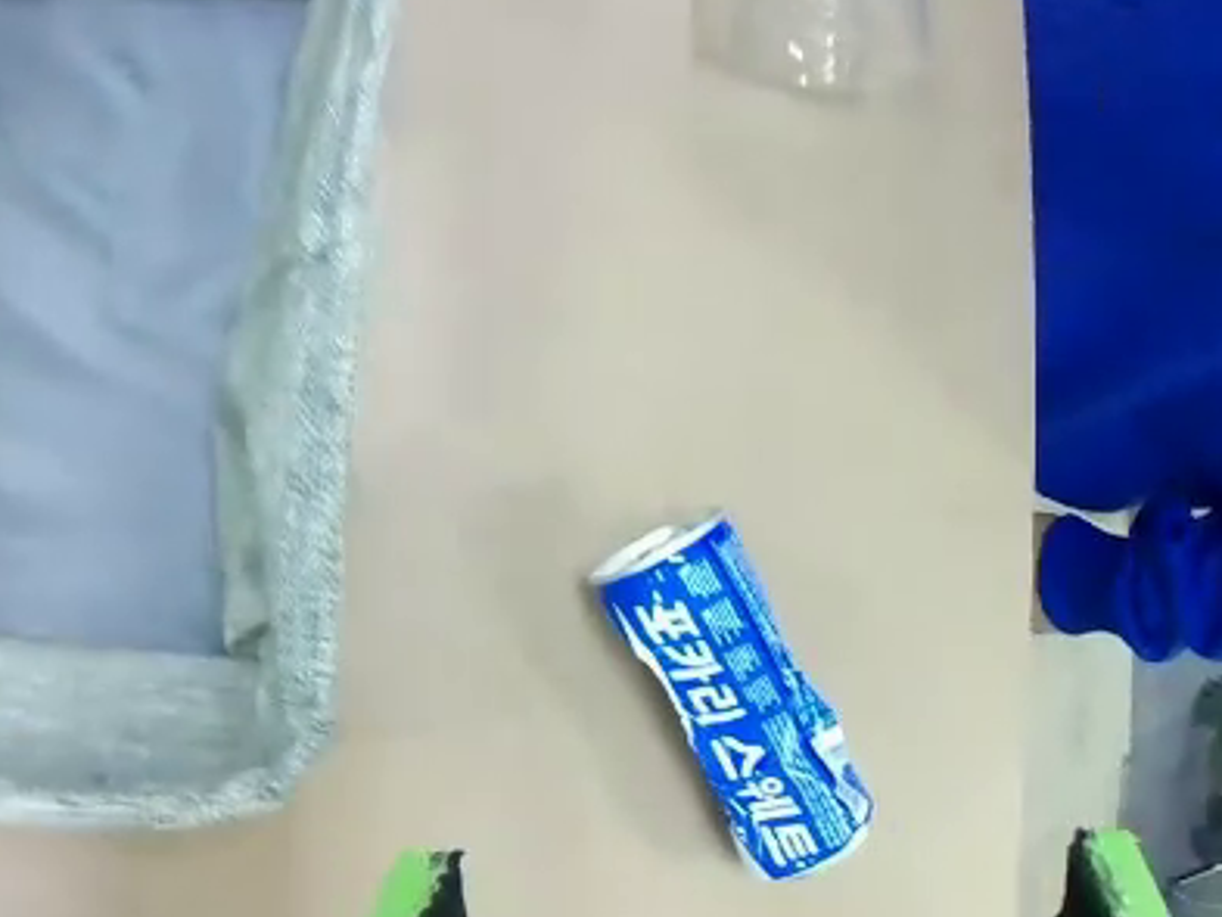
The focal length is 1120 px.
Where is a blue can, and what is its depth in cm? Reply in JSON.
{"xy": [685, 592], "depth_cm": 35.2}
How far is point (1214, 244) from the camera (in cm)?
47.2
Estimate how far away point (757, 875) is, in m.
0.415
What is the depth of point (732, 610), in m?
0.356
